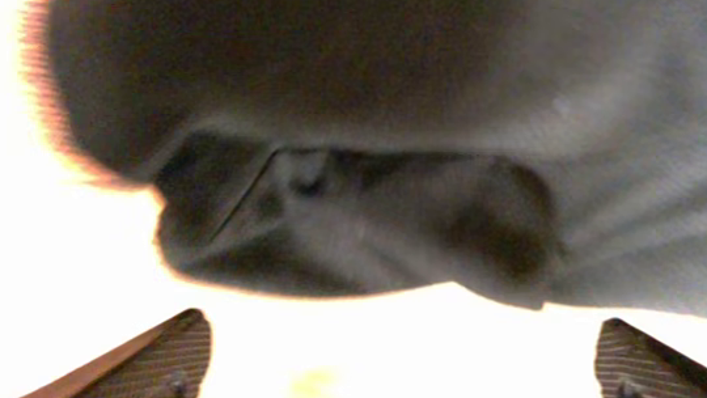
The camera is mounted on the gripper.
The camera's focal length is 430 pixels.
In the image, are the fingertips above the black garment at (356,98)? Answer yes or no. No
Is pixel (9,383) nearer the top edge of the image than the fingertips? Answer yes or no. No
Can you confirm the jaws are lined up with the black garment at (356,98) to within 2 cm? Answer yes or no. No
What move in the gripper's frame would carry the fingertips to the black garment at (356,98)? 1.5 cm to the left / 3.6 cm up / 6.4 cm forward
